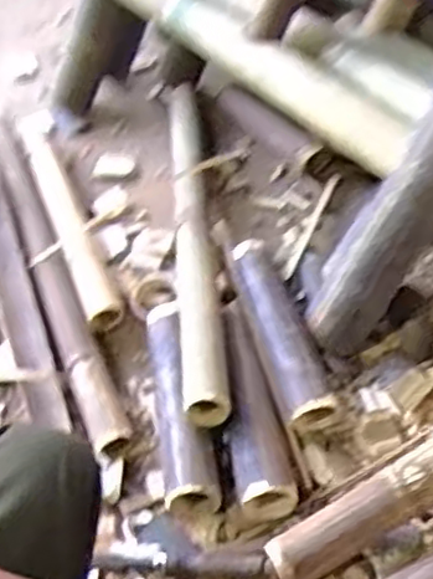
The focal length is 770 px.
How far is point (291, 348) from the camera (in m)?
0.919
